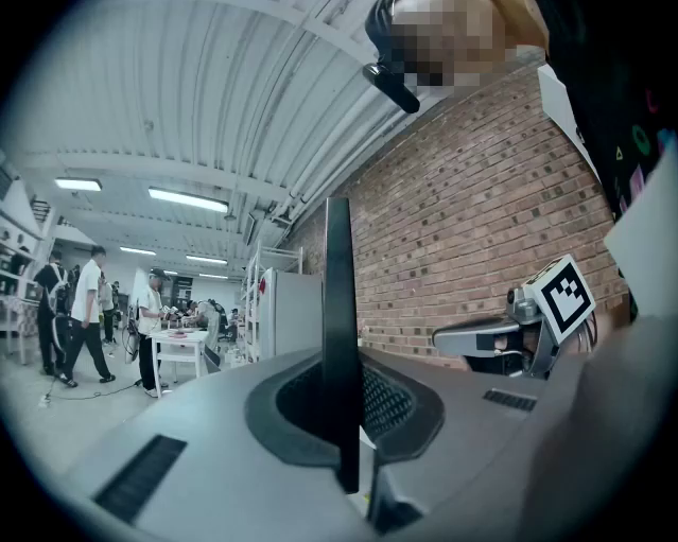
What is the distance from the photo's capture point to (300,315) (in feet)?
5.095

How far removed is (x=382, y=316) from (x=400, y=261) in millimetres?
429

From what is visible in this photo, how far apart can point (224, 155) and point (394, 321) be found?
2.714 m

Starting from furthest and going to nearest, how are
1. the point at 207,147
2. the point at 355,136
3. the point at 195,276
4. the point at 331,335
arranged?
the point at 195,276
the point at 207,147
the point at 355,136
the point at 331,335

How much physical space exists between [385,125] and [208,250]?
460.7cm

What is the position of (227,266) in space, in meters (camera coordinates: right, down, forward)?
(-3.058, -0.106, 3.873)

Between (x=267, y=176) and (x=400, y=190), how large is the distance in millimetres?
2015

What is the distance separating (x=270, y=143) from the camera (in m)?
1.576

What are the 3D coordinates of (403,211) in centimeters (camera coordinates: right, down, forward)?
(48.1, -44.1, 109.9)

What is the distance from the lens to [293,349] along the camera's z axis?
1421 mm

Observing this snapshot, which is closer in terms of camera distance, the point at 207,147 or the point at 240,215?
the point at 207,147

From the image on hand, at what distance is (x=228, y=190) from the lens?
2.120 meters

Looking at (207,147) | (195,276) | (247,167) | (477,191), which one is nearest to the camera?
(477,191)

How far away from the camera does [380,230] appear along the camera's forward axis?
4.178ft

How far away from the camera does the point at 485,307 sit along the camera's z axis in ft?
2.047

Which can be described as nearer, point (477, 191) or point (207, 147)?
point (477, 191)

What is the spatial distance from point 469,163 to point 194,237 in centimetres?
475.8

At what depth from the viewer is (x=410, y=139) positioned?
1073 mm

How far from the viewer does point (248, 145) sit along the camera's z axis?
1514 mm

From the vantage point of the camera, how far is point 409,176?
3.534 ft

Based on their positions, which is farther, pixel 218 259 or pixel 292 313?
pixel 218 259

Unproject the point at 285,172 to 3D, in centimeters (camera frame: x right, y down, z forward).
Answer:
(-78.0, -145.4, 206.3)

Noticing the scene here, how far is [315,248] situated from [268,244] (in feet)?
6.223
